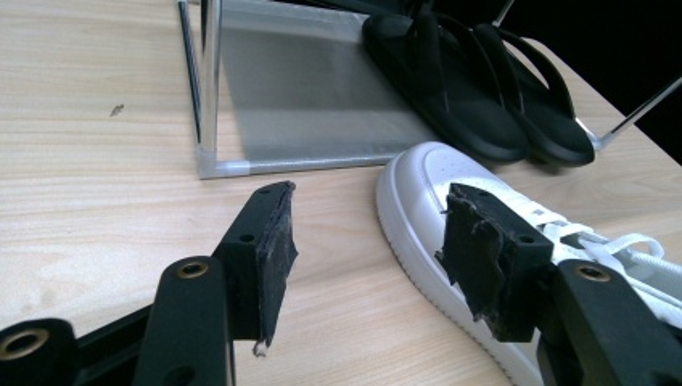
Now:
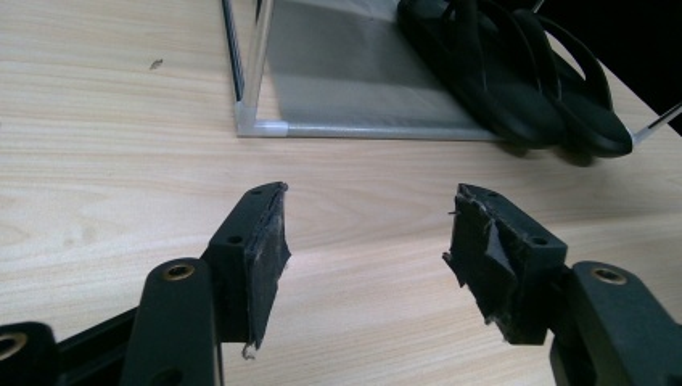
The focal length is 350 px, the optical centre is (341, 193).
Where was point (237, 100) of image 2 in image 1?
[198, 142]
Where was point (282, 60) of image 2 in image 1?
[245, 94]
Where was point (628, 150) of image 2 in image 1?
[590, 159]
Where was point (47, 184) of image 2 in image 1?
[3, 248]
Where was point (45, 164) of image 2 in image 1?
[1, 228]
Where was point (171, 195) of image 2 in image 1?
[132, 247]
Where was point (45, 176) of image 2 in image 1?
[1, 240]
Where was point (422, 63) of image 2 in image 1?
[387, 84]
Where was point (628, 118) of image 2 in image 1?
[593, 121]
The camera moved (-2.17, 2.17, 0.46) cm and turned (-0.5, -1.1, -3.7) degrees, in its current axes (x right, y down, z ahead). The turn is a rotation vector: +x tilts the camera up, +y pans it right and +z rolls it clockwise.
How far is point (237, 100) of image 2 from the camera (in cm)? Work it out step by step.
In image 1: (198, 142)
Lens distortion: small
Without the rotation = (198, 142) rotated by (0.5, 1.1, 3.7) degrees = (209, 130)
Disparity in y = 130 − 100 = 30 px
Pixels from centre = 130 − 193 = -63 px
Depth = (focal length × move down − pixels from centre × move ahead) / disparity = (350 × 2.17 − (-63) × 0.46) / 30 = (759.5 − (-28.98)) / 30 = 788.48 / 30 = 26.3 cm
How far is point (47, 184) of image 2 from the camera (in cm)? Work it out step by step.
In image 1: (3, 248)
Lens distortion: small
Without the rotation = (3, 248) rotated by (0.5, 1.1, 3.7) degrees = (13, 223)
Disparity in y = 223 − 184 = 39 px
Pixels from centre = 223 − 193 = 30 px
Depth = (focal length × move down − pixels from centre × move ahead) / disparity = (350 × 2.17 − 30 × 0.46) / 39 = (759.5 − 13.8) / 39 = 745.7 / 39 = 19.1 cm
